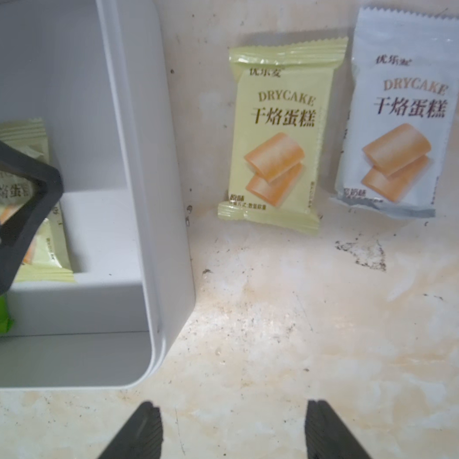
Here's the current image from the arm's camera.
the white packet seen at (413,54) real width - 4.5 cm
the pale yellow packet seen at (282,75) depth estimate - 13.8 cm
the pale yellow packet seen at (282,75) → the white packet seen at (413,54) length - 5.9 cm
